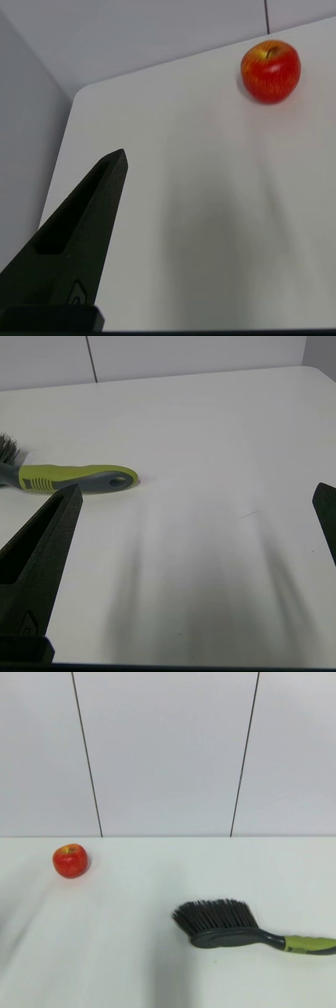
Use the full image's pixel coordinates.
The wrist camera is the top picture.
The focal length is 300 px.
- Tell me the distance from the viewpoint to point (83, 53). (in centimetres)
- About 55.9cm
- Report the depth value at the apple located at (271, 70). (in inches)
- About 14.4in
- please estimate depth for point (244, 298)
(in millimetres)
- About 277mm
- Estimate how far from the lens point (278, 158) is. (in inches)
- About 14.0in
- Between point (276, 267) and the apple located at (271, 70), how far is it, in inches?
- About 9.4in
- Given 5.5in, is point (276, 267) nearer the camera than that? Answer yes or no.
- No
